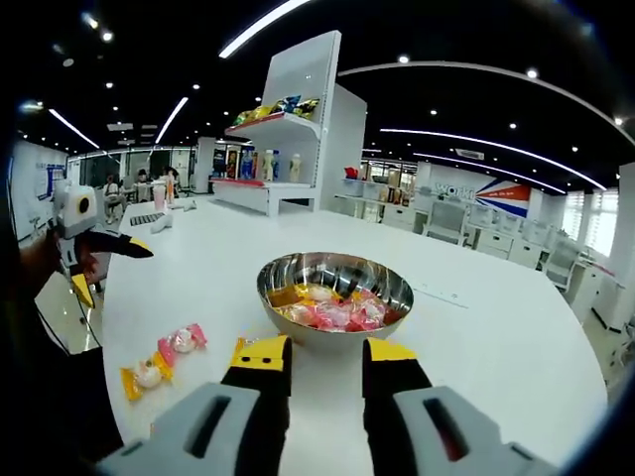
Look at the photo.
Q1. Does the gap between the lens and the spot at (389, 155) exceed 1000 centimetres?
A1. No

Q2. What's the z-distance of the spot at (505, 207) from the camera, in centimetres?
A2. 512.2 centimetres

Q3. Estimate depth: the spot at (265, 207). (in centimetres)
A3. 101.0 centimetres

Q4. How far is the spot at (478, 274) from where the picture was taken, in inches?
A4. 21.5 inches

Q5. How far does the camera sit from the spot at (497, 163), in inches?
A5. 180.2 inches

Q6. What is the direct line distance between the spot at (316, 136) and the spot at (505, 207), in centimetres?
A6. 733.5 centimetres

